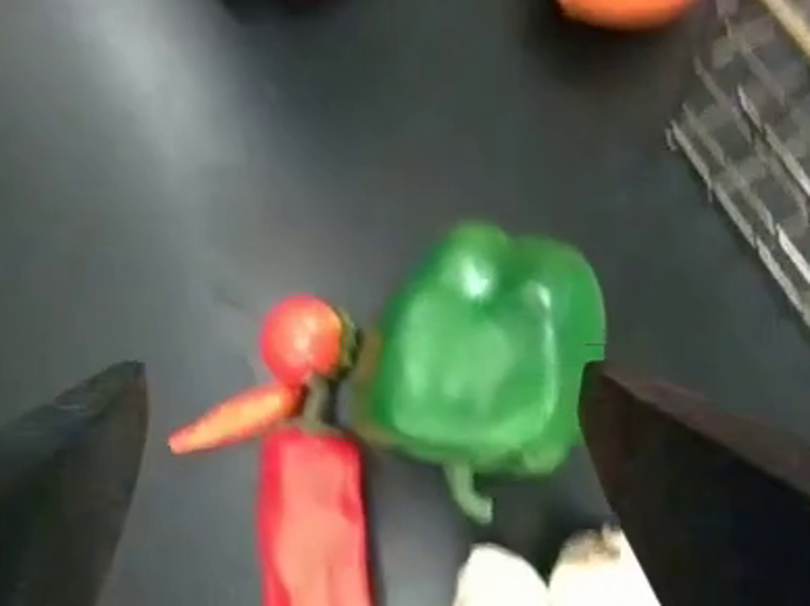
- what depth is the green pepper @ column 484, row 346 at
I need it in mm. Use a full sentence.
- The green pepper @ column 484, row 346 sits 190 millimetres from the camera.
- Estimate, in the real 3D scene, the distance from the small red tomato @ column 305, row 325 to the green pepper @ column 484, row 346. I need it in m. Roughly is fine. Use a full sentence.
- The distance separating the small red tomato @ column 305, row 325 and the green pepper @ column 484, row 346 is roughly 0.08 metres.
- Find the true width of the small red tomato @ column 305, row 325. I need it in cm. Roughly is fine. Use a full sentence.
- The small red tomato @ column 305, row 325 is roughly 3 centimetres across.
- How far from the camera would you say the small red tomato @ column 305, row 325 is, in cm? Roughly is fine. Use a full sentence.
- From where the picture was taken, the small red tomato @ column 305, row 325 is about 25 centimetres away.
